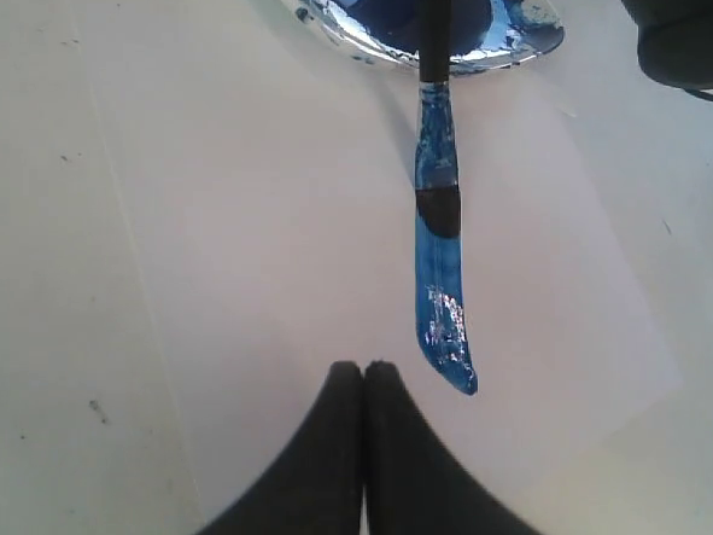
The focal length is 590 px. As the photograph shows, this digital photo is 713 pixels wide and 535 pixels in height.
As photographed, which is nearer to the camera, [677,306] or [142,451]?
[142,451]

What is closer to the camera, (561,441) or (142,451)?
(142,451)

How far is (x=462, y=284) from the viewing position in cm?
26.0

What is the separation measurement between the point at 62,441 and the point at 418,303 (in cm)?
13.6

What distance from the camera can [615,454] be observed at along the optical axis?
0.276 metres

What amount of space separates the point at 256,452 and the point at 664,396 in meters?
0.240

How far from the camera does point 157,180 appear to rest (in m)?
0.193

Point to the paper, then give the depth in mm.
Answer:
(250,202), 211 mm

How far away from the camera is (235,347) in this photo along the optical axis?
0.185m

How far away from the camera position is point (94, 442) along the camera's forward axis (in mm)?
152

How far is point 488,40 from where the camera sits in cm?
33.2

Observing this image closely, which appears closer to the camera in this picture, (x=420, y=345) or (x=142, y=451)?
(x=142, y=451)

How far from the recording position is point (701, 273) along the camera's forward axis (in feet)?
1.355

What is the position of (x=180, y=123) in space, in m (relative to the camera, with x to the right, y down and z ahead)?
(-0.062, -0.051, 0.209)

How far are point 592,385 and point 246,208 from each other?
18.6 centimetres

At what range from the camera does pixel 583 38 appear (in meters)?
0.464

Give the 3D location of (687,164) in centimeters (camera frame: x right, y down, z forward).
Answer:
(26.7, -8.3, 48.3)

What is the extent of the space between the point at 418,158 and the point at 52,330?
0.573 feet
